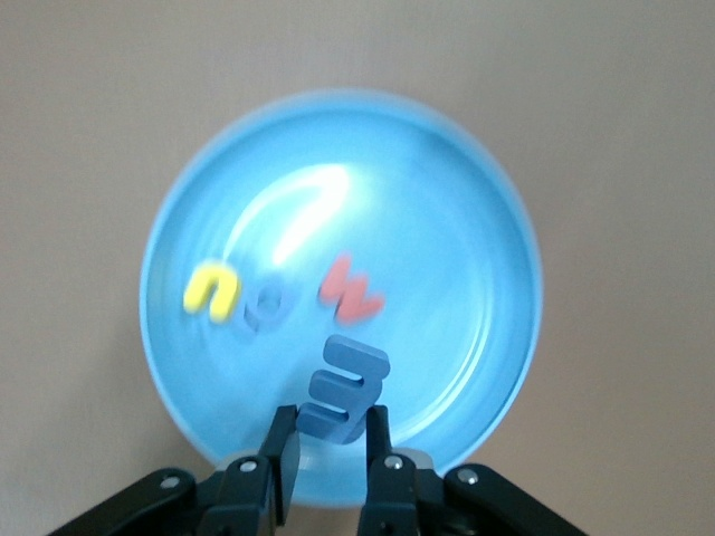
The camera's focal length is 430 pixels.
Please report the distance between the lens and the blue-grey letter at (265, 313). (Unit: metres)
0.217 m.
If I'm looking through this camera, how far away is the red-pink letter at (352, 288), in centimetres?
22.3 cm.
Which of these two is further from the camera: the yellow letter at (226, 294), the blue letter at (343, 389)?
The yellow letter.
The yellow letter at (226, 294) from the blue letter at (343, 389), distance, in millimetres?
87 mm.
